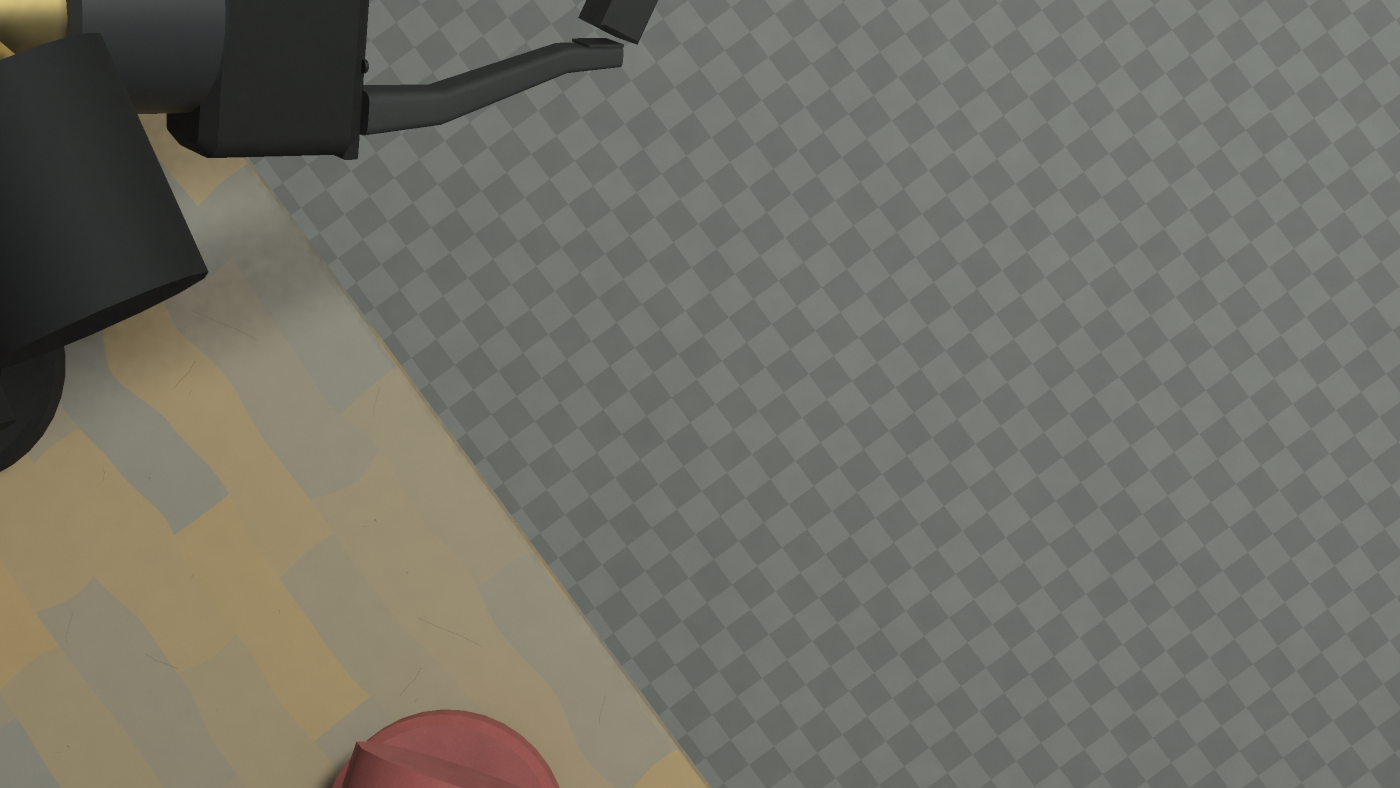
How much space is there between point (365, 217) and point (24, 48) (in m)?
1.177

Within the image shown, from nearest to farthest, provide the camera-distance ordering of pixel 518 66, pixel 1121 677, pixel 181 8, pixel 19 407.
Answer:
pixel 181 8 < pixel 518 66 < pixel 19 407 < pixel 1121 677

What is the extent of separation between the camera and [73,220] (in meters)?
1.233

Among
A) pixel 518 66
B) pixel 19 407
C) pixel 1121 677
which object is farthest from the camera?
pixel 1121 677

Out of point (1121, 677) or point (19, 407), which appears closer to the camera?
point (19, 407)

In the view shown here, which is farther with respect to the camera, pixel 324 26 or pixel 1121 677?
pixel 1121 677

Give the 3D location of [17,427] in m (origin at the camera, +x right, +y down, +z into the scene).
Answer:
(-0.273, 0.013, 1.634)

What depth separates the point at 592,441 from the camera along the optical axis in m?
2.493

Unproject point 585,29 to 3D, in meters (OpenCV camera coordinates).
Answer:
(-0.070, -0.223, 2.493)

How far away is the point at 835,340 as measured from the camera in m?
2.493

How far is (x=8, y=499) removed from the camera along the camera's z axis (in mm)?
1669

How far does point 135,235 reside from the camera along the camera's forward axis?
1.241m

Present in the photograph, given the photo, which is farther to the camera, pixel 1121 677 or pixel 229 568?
pixel 1121 677

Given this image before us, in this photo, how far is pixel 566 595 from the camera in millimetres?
1674

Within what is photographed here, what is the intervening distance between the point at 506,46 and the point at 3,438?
90.3 centimetres

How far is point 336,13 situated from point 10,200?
0.618 ft

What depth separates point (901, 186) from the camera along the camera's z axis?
2.493m

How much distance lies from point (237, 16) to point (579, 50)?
0.468ft

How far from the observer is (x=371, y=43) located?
2.493 meters

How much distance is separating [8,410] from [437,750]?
0.231 m

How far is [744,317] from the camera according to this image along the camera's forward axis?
98.13 inches

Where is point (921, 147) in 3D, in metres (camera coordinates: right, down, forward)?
(0.135, -0.151, 2.493)

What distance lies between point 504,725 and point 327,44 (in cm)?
37.6
